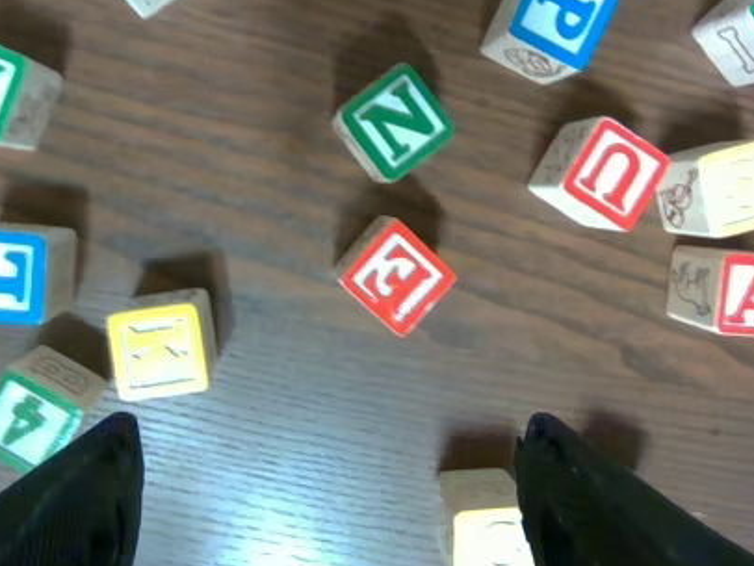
Suppose a toss meant for the blue block seen at column 567, row 4 hit the butterfly block seen at column 732, row 288 instead. Did it go wide to the right or left of the target, as seen by the camera?
=> right
If a text caption were centered exactly between the butterfly block seen at column 732, row 288 and the blue block seen at column 567, row 4, on which side of the caption would the butterfly block seen at column 732, row 288 be: left or right?
=> right
